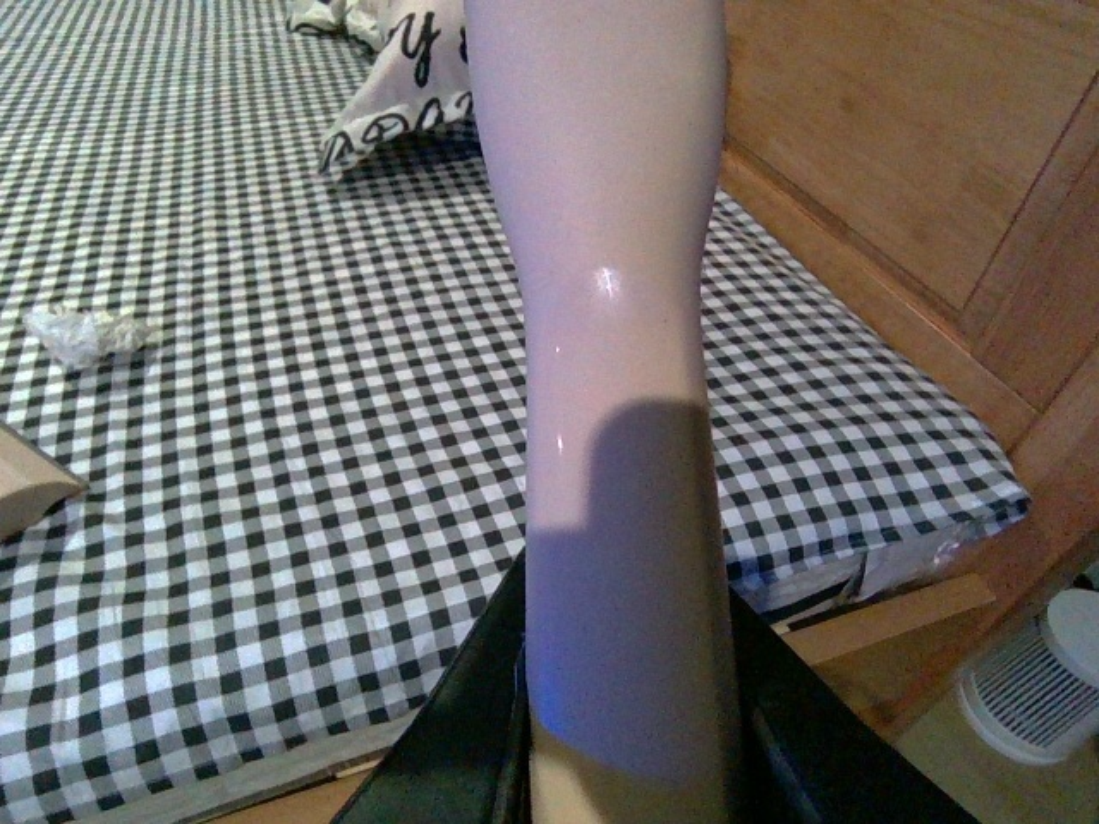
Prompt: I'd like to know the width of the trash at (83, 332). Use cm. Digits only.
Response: 3.8

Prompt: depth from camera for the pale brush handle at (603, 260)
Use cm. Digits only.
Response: 8.3

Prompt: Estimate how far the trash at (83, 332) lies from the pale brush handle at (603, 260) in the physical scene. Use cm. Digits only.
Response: 49.8

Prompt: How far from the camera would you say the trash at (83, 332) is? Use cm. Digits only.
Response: 45.9

